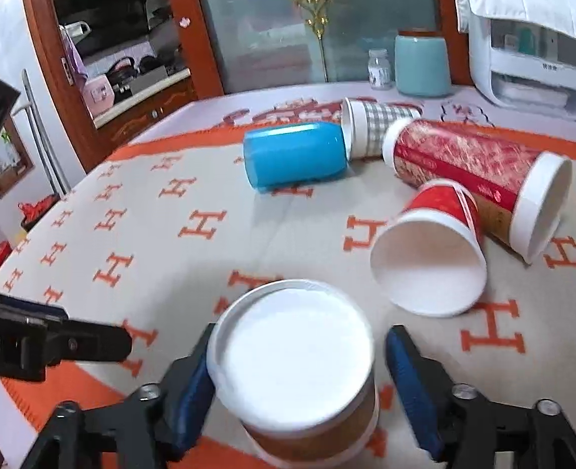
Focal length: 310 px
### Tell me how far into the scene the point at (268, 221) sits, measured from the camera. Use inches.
11.9 inches

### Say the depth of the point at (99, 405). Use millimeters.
175 millimeters

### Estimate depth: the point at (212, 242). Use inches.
11.6 inches

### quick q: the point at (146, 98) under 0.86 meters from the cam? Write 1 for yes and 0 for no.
0

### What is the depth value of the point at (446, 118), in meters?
0.433 meters

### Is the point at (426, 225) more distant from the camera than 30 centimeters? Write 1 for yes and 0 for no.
0

